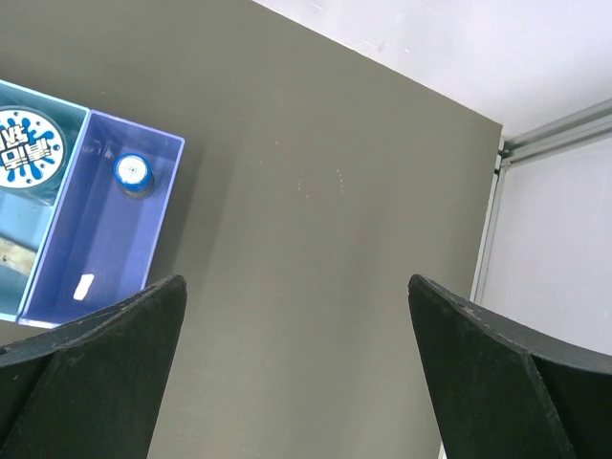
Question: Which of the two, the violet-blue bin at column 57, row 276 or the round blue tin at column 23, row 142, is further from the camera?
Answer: the violet-blue bin

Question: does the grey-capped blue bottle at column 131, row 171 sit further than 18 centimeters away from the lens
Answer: yes

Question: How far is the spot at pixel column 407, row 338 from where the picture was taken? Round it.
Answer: 44 centimeters

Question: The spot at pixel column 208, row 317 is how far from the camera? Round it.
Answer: 37 centimeters

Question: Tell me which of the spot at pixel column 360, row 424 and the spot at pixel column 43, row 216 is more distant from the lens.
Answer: the spot at pixel column 360, row 424

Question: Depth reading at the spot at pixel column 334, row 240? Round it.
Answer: 42 centimeters

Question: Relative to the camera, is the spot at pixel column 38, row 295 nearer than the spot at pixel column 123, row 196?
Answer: yes

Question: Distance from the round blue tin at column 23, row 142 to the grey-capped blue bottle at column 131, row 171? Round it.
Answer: 8 centimeters

